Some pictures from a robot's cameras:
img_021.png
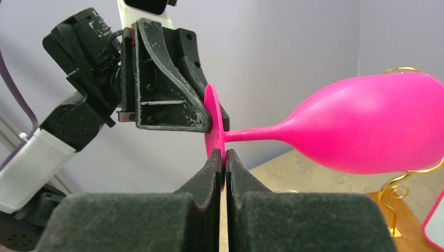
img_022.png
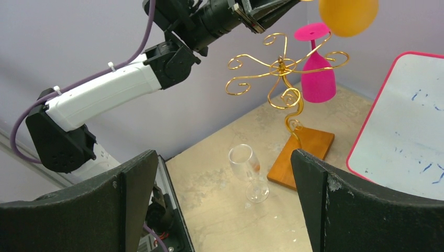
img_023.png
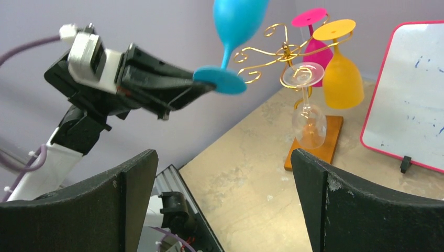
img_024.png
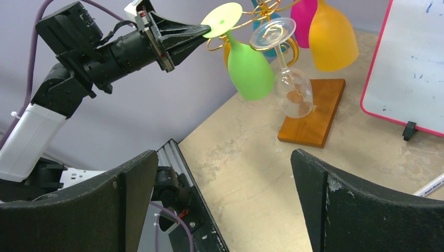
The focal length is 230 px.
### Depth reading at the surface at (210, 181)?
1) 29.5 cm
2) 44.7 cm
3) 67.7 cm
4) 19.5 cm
3) 67.7 cm

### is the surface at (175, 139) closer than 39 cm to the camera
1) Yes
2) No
2) No

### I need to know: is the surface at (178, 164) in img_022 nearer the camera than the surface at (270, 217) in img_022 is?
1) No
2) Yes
1) No

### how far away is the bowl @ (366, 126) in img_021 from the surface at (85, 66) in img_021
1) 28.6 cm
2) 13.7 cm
1) 28.6 cm

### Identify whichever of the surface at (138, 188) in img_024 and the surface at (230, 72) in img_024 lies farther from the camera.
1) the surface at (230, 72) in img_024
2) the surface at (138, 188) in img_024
1) the surface at (230, 72) in img_024

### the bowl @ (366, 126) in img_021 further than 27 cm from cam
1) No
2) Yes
1) No

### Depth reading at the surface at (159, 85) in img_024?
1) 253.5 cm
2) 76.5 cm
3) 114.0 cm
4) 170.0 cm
2) 76.5 cm

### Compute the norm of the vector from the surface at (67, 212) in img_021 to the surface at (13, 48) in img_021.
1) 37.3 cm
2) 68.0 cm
2) 68.0 cm

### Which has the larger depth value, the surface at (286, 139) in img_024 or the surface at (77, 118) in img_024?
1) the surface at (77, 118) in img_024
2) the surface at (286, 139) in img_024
1) the surface at (77, 118) in img_024

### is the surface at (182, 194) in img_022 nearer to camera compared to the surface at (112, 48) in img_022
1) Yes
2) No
2) No

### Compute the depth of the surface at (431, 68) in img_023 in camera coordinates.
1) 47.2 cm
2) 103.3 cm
1) 47.2 cm

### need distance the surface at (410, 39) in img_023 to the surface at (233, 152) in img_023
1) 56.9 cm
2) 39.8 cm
1) 56.9 cm

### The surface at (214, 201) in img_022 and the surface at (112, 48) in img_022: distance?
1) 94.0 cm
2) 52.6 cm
2) 52.6 cm

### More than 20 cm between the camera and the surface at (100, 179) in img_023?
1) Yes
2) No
2) No

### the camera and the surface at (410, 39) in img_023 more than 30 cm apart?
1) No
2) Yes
2) Yes

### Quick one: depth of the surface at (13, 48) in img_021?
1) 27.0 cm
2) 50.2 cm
2) 50.2 cm

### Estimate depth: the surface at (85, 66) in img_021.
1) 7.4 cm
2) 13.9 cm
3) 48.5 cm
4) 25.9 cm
4) 25.9 cm

